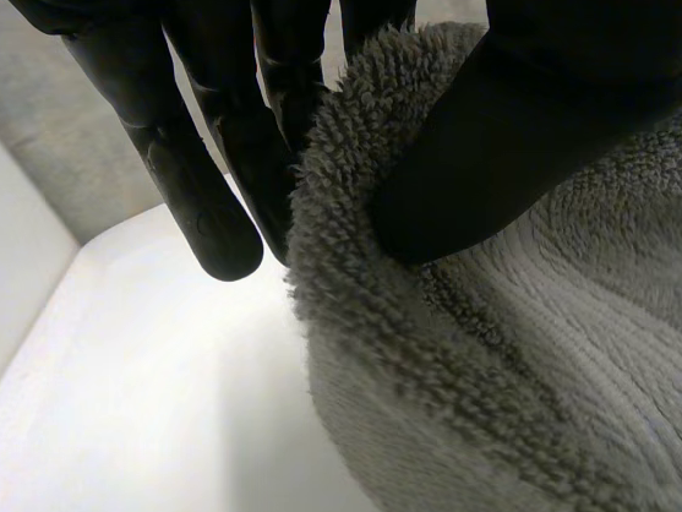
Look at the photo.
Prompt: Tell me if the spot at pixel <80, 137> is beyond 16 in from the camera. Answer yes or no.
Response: Yes

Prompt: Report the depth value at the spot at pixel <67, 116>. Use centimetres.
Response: 60.4

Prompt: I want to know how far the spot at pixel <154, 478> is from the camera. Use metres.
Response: 0.224

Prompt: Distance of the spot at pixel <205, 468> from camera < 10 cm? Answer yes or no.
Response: No

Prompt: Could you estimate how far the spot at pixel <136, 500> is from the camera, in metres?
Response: 0.217

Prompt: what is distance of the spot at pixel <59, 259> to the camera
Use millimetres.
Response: 580

